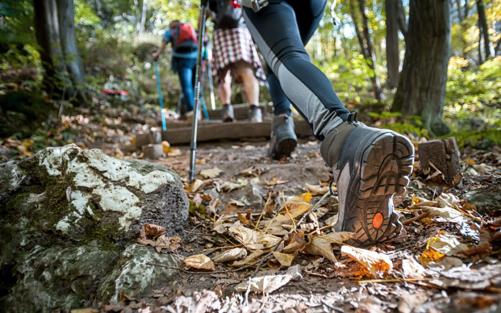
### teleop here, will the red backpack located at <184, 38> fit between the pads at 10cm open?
nope

